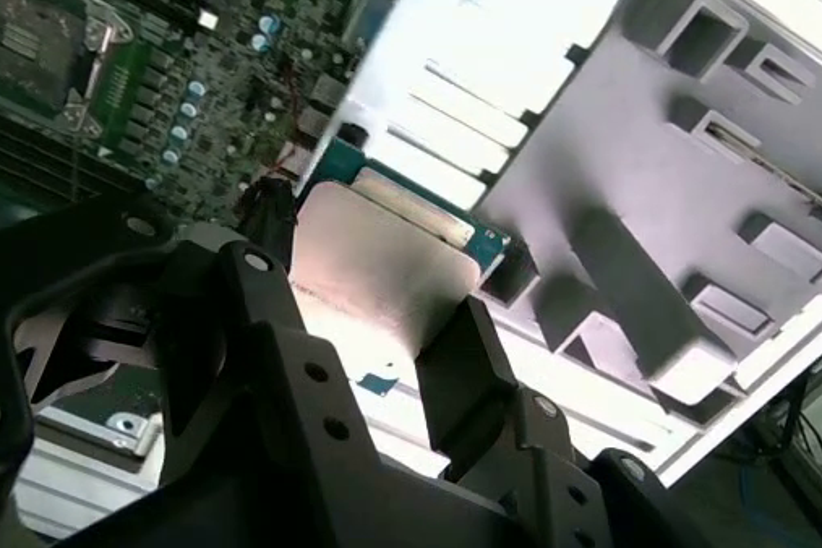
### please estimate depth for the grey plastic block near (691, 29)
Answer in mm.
That's 307 mm.

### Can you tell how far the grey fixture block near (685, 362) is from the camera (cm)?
26.3 cm or so.

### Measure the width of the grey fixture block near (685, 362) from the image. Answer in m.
0.030 m, roughly.

